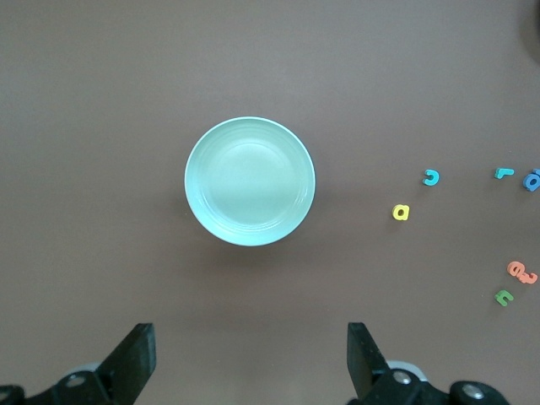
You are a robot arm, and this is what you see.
Where is the green plate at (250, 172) left-right relative to the gripper fingers, and how far, in millimetres? A rough figure will do. left by 25 mm
How much distance separates the camera from the green plate, in millimetres? A rough figure will do. 509 mm
